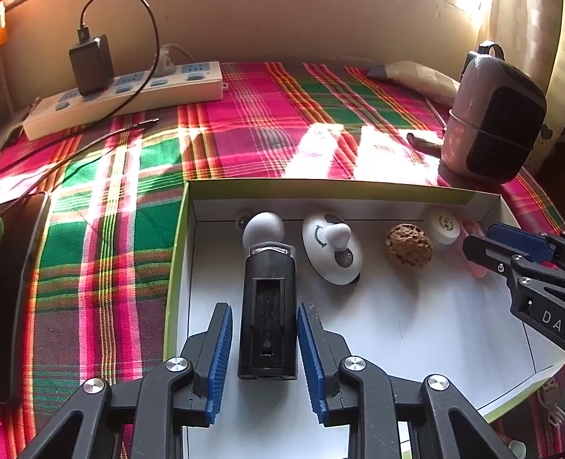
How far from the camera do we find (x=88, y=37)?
20.0 centimetres

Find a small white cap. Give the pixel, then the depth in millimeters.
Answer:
(443,226), 169 millimeters

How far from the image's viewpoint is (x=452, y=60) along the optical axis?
1.490ft

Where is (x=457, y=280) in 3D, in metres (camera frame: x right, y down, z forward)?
(0.122, 0.034, 0.165)

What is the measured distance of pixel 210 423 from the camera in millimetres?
63

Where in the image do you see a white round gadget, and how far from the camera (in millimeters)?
[331,248], 144 millimeters

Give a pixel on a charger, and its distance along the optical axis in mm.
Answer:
[92,66], 214 mm

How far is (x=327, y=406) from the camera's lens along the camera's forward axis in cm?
6.5

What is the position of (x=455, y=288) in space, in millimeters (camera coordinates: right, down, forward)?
(118, 39, 161)

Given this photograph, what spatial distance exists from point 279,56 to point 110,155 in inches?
13.14

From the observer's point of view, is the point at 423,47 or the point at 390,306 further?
the point at 423,47

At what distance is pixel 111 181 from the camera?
7.37 inches

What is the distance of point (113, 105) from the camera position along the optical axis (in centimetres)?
23.9

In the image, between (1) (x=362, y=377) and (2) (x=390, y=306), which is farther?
(2) (x=390, y=306)

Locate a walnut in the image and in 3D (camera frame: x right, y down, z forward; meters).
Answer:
(408, 244), at (0.073, 0.008, 0.149)

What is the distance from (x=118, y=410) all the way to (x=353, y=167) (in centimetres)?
22.4

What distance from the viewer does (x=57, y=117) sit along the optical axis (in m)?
0.22

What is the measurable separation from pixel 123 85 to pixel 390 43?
0.46 meters

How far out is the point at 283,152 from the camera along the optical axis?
0.23 meters

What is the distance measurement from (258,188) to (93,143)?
0.19m

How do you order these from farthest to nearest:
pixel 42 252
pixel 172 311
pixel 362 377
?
pixel 42 252
pixel 172 311
pixel 362 377
